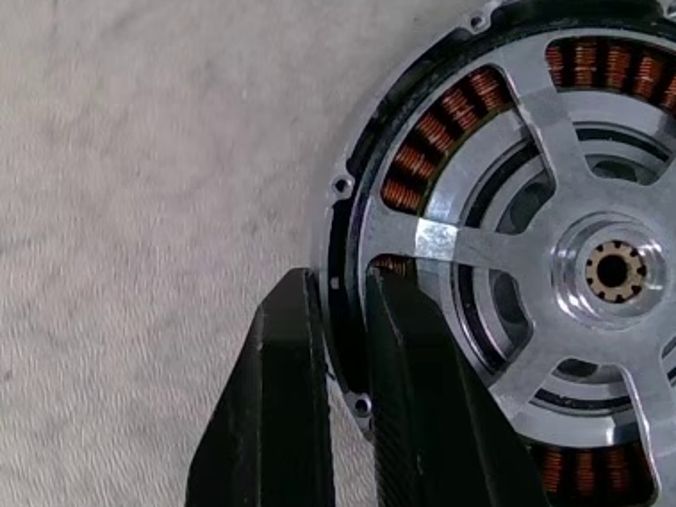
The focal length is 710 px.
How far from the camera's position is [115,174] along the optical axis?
0.129m

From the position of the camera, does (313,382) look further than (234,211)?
No

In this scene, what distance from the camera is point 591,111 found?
0.105m

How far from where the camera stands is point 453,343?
84 millimetres

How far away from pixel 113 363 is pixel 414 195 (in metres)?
0.064

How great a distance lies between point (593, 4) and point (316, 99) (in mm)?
51

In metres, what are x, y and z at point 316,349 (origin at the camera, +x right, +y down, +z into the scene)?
(-0.003, 0.011, 0.082)

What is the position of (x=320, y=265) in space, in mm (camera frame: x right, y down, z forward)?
(-3, 2, 104)

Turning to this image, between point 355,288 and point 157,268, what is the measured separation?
45mm

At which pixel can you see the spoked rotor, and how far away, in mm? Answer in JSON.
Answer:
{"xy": [616, 272], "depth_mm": 102}

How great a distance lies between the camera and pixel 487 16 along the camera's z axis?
4.18 inches

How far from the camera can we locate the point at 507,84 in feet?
0.338

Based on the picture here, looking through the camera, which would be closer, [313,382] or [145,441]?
[313,382]

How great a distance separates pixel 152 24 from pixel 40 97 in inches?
1.02

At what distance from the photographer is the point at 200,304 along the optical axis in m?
0.131

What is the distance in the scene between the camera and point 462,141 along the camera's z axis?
10.4 centimetres

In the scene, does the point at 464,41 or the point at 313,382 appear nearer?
the point at 313,382

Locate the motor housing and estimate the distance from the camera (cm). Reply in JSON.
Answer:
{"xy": [352, 166], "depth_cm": 10.6}

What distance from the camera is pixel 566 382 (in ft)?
0.342
